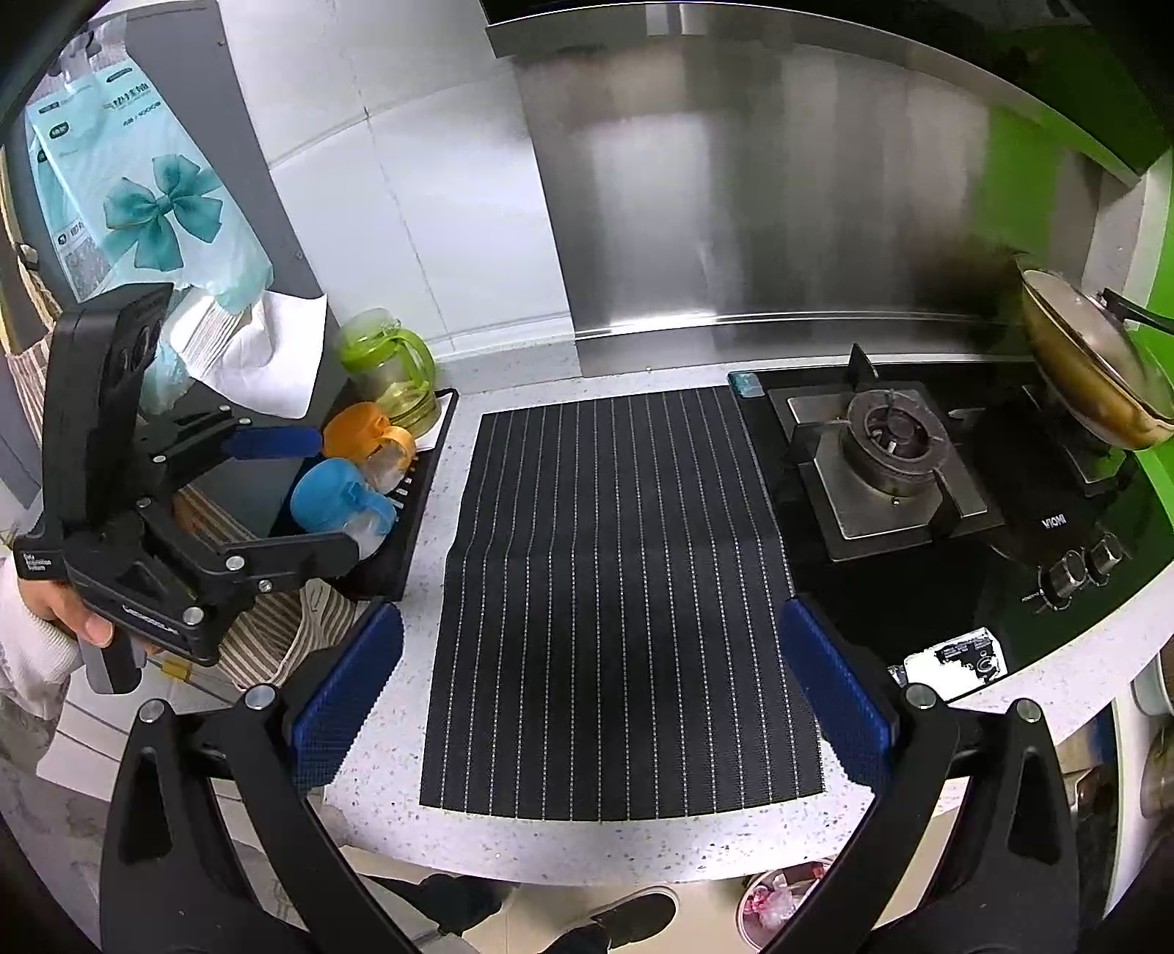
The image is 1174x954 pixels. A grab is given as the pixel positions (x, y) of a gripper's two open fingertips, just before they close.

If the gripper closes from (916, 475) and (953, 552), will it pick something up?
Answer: Yes

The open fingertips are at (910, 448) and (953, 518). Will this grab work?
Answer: No

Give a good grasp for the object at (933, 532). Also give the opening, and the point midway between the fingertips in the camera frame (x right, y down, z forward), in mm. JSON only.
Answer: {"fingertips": [[913, 476], [958, 550]], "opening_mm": 86, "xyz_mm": [311, 32, 315]}

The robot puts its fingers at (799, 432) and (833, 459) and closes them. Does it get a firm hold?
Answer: Yes

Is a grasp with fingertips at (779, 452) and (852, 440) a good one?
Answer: Yes

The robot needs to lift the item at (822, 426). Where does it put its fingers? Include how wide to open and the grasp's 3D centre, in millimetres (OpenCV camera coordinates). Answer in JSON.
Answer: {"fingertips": [[779, 448], [853, 444]], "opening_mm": 80, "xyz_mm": [218, -28, 389]}

